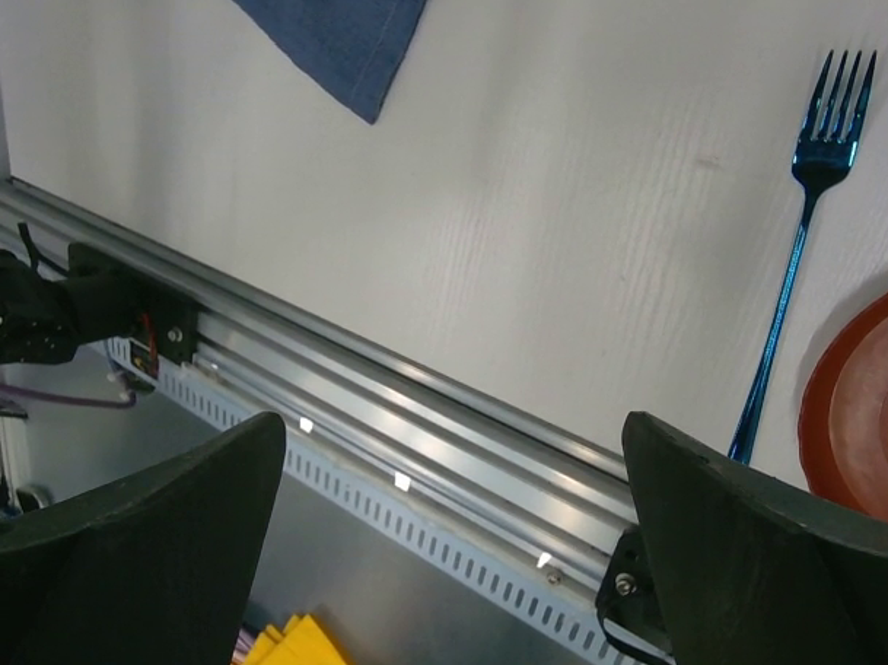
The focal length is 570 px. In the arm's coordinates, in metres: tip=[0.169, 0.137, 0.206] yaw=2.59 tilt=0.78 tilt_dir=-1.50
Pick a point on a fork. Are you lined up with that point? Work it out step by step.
Fork: pixel (827, 142)
Spot straight below the gripper: (634, 299)
Gap right in the picture ≈ 0.079 m
Gap up in the picture ≈ 0.080 m
Picture right, in the arm's axes = (cos(yaw), sin(yaw)) = (cos(2.59), sin(2.59)) = (-0.852, 0.524)
Picture up, in the arm's axes = (-sin(yaw), cos(yaw)) = (-0.524, -0.852)
Move = gap right × picture right + gap up × picture up = 0.079 × (-0.852, 0.524) + 0.080 × (-0.524, -0.852) = (-0.109, -0.027) m
New position = tip + move = (0.169, 0.137) + (-0.109, -0.027) = (0.060, 0.110) m
Distance to move = √((-0.109)² + (-0.027)²) = 0.112 m
Lined up (within 0.02 m)? 0.112 ≥ 0.02, so no
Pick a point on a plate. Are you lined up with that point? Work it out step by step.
Plate: pixel (866, 411)
Spot straight below the gripper: (634, 299)
Gap right in the picture ≈ 0.115 m
Gap up in the picture ≈ -0.043 m
Picture right, in the arm's axes = (cos(yaw), sin(yaw)) = (cos(2.59), sin(2.59)) = (-0.852, 0.524)
Picture up, in the arm's axes = (-sin(yaw), cos(yaw)) = (-0.524, -0.852)
Move = gap right × picture right + gap up × picture up = 0.115 × (-0.852, 0.524) + (-0.043) × (-0.524, -0.852) = (-0.075, 0.097) m
New position = tip + move = (0.169, 0.137) + (-0.075, 0.097) = (0.094, 0.234) m
Distance to move = √((-0.075)² + 0.097²) = 0.123 m
Lined up (within 0.02 m)? 0.123 ≥ 0.02, so no
